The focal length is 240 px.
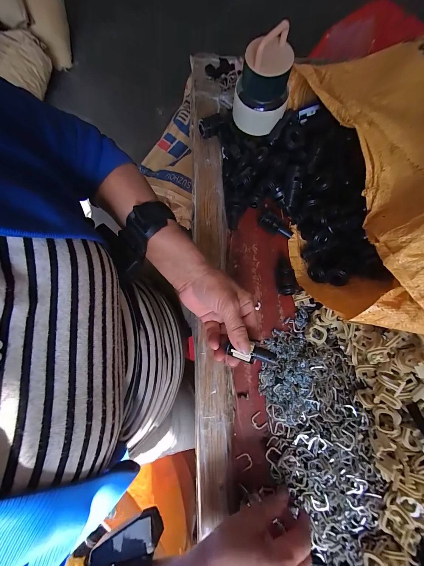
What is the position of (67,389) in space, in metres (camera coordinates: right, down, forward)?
(-0.094, 0.069, 0.153)

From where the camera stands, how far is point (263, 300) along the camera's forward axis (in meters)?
0.347

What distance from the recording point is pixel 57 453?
140 mm

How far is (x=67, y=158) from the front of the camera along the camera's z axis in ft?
0.764

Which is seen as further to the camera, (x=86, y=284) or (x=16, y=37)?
(x=16, y=37)

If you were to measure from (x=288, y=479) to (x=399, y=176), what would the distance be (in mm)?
377

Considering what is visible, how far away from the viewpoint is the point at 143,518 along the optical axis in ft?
0.813

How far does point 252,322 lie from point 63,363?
182 millimetres

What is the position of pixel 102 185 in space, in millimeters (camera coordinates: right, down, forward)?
(-120, -106, 259)

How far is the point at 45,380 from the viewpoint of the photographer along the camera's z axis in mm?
148

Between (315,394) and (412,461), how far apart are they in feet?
0.390

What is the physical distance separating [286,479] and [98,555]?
8.63 inches

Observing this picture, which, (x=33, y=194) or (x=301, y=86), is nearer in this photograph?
(x=33, y=194)

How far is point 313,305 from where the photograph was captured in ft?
1.107

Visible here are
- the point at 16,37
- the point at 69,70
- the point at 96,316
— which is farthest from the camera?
the point at 69,70

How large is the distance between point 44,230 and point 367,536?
452 millimetres

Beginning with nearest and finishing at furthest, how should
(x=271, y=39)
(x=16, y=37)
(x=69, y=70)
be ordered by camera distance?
(x=271, y=39), (x=16, y=37), (x=69, y=70)

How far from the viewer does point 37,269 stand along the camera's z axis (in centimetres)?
16.0

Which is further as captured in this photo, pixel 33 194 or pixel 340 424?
pixel 340 424

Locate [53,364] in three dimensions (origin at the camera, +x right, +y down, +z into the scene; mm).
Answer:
(-102, 53, 153)

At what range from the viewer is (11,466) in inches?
4.98

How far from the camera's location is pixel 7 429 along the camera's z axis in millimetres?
132

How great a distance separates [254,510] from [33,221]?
1.135 ft
